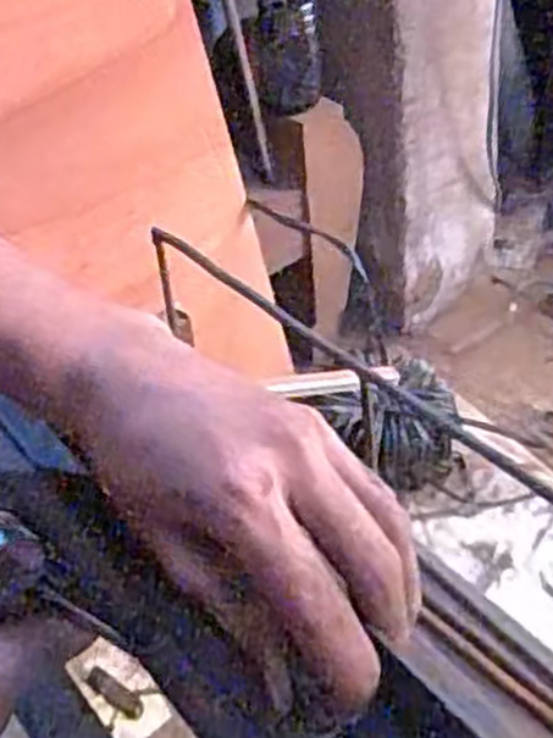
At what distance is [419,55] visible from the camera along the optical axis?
1329 mm

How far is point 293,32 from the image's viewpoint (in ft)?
3.93

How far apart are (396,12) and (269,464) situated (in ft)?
3.76

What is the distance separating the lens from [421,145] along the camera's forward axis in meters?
1.40

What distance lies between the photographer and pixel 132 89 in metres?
1.09

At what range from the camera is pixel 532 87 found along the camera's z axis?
1.84 metres

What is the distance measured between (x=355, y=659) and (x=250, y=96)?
107.4 cm

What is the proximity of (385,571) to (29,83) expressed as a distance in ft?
3.05

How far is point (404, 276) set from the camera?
5.194 feet

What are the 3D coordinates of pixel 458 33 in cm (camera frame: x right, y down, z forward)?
(28.2, -51.4, 134.5)

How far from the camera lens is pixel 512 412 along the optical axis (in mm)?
1469

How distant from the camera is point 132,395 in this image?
322mm

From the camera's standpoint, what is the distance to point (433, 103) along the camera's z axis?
1381mm

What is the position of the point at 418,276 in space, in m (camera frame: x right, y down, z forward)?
(0.244, -0.162, 1.581)

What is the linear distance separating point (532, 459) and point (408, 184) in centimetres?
45.0

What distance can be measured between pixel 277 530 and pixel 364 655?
0.04m

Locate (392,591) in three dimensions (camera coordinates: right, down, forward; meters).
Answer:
(0.035, 0.064, 0.293)
